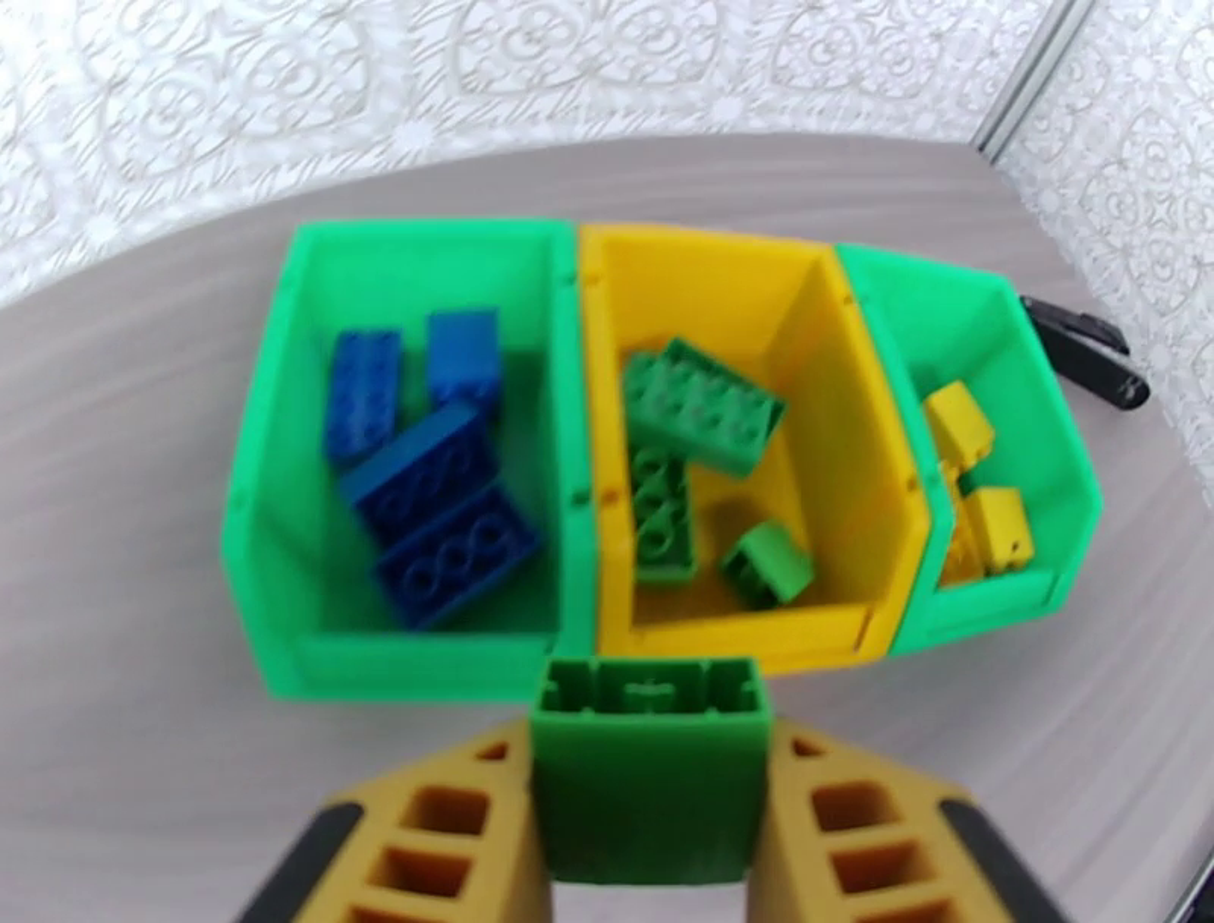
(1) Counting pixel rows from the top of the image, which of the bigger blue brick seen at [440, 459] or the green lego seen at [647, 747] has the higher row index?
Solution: the green lego
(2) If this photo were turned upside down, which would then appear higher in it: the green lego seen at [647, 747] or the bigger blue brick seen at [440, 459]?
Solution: the green lego
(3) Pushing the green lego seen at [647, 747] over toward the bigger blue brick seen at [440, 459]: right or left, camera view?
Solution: left
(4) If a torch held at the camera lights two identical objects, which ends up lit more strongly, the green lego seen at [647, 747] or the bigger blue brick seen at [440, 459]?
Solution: the green lego
